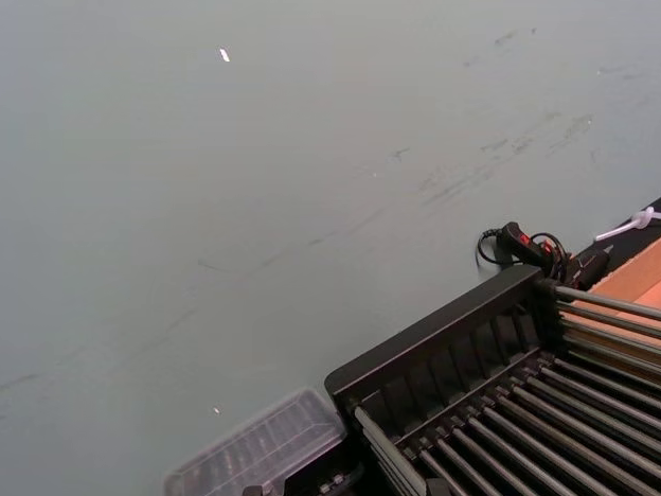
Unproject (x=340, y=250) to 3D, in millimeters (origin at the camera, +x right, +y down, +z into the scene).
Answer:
(10, 3, 432)

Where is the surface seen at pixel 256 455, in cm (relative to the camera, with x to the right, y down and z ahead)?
(-7.0, 19.8, 40.0)

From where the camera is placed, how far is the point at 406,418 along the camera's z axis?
0.384 m

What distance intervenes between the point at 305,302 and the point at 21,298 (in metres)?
0.248

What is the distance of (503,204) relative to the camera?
1.630 feet

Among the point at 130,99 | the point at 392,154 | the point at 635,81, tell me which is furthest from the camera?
the point at 635,81

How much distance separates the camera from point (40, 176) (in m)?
0.340

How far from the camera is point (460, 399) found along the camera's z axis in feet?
1.277

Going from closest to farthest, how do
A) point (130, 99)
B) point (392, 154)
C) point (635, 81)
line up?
1. point (130, 99)
2. point (392, 154)
3. point (635, 81)

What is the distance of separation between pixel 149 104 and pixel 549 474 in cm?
41.8

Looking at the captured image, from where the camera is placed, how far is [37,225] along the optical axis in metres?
0.348

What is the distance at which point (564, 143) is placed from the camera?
1.667 ft

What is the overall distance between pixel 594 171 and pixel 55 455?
26.89 inches

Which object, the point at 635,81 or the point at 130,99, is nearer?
the point at 130,99

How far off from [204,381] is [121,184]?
0.202 metres

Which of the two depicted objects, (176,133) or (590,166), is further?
(590,166)

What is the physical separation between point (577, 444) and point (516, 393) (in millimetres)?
75

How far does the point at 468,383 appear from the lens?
39.5 centimetres

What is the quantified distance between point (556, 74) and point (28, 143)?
0.539 m

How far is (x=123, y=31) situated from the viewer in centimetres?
32.9

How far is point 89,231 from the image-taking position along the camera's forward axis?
0.359 meters

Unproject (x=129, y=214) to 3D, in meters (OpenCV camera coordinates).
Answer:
(-0.174, -0.029, 0.365)

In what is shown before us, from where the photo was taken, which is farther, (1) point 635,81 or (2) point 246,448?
(1) point 635,81
